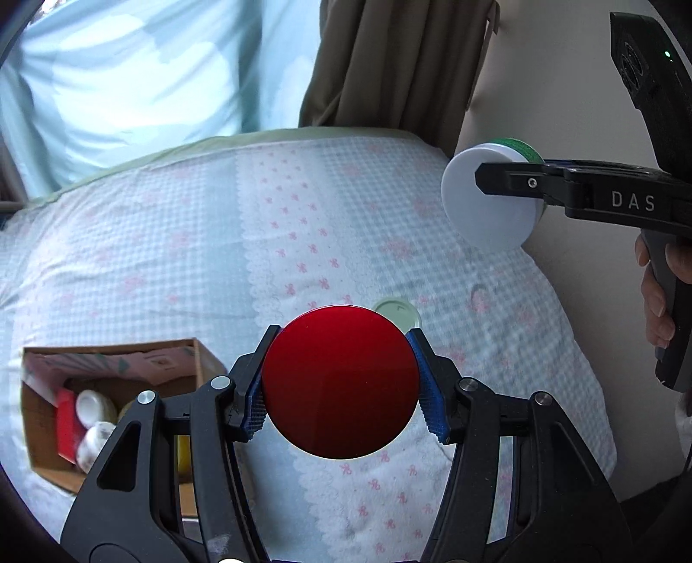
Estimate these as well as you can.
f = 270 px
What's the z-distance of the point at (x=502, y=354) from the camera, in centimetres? 33.3 cm.
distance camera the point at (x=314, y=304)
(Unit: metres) 0.354 m.
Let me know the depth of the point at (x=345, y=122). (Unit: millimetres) 682 mm.
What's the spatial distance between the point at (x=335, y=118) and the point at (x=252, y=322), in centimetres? 60.3 cm.
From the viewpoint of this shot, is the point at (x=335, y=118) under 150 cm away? Yes.
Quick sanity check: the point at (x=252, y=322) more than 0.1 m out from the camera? Yes.
